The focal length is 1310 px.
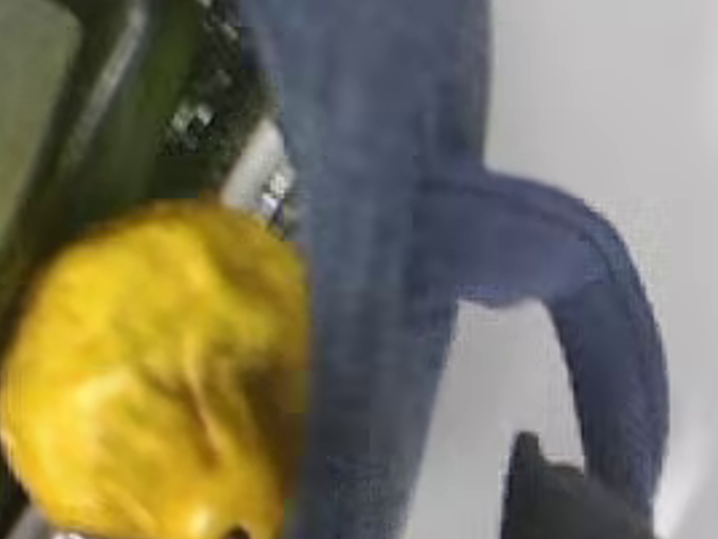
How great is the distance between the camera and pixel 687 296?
0.278m

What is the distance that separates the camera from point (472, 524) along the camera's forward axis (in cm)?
28.0

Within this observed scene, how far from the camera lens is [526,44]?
0.299 m

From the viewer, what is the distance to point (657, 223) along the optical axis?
0.928ft

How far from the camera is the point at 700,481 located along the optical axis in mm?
270
